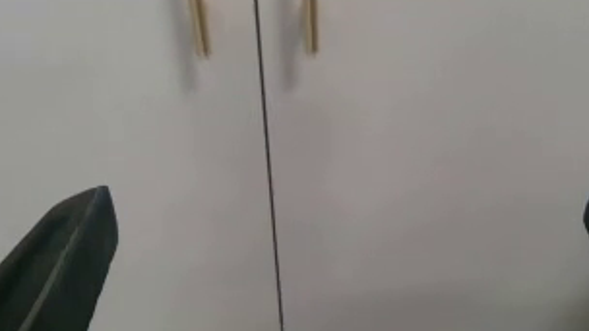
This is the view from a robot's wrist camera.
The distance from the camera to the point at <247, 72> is 20.7 inches.
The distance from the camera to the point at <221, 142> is 22.4 inches.
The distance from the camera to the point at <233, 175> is 23.3 inches.
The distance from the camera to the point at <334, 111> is 21.8 inches.
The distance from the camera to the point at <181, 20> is 19.5 inches.
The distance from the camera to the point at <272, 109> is 21.6 inches.
